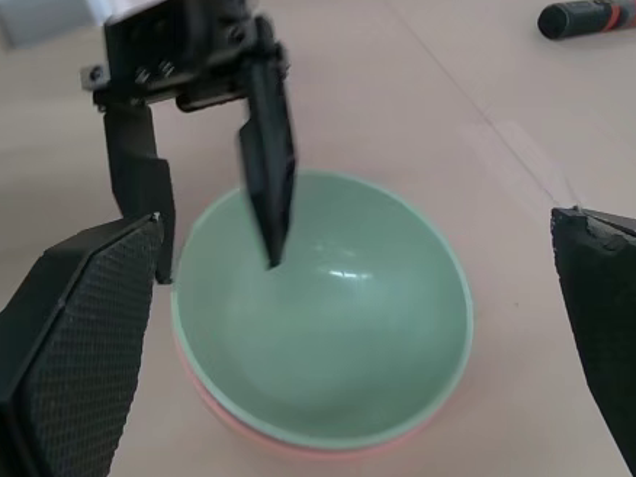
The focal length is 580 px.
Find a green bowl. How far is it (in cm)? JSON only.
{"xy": [333, 350], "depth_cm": 29.2}
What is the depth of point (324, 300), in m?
0.308
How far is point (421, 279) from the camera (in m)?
0.294
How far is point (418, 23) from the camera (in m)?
0.541
